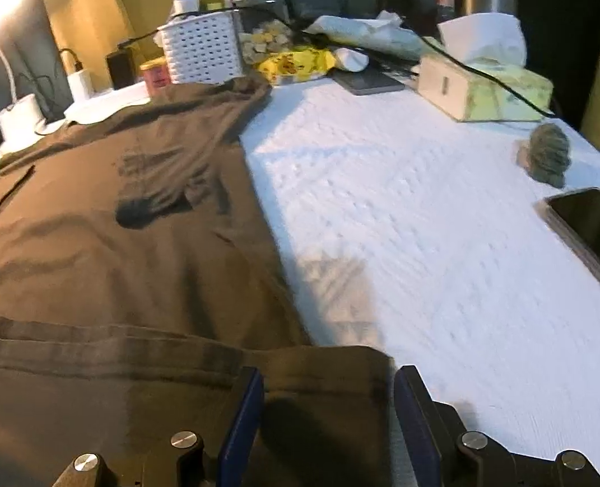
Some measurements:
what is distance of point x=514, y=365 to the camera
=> 124 millimetres
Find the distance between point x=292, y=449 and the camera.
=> 107 millimetres
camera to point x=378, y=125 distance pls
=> 294 millimetres
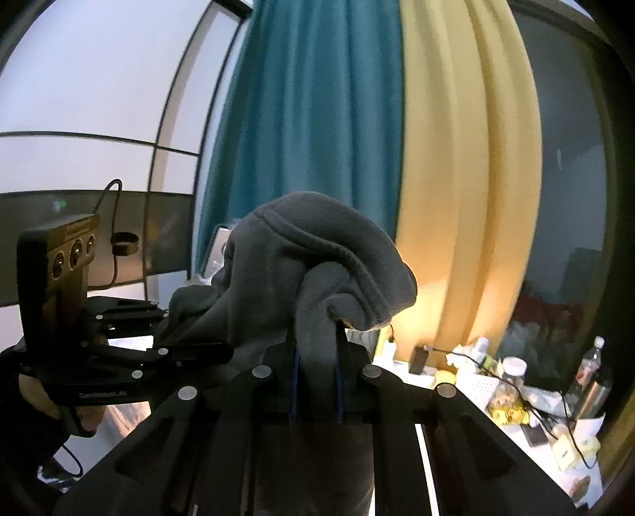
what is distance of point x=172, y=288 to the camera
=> 682 millimetres
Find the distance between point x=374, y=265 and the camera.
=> 103 millimetres
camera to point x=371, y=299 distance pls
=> 100 millimetres
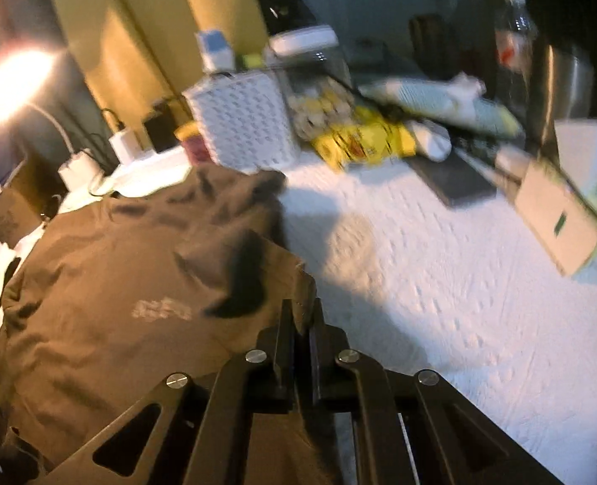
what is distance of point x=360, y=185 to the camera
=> 234 millimetres
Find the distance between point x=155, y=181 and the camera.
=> 340 millimetres
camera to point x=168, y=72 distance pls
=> 285 millimetres
